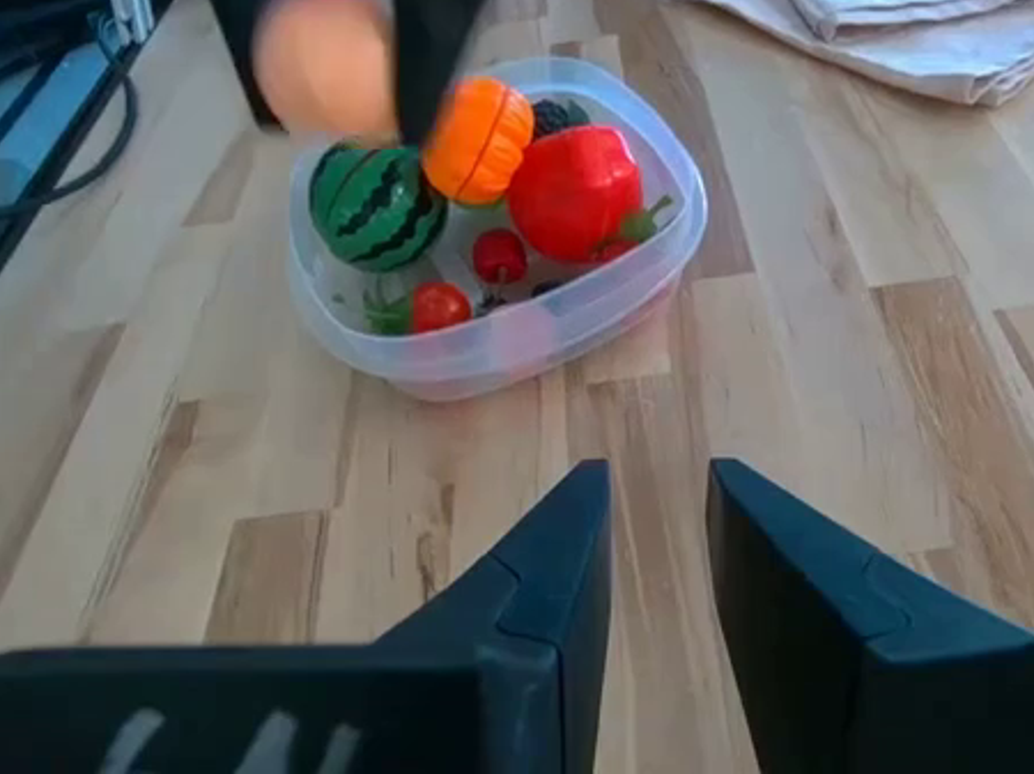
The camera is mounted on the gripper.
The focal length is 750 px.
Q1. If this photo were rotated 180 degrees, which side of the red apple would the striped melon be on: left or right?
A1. right

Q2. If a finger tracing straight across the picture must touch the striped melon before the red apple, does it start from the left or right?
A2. left

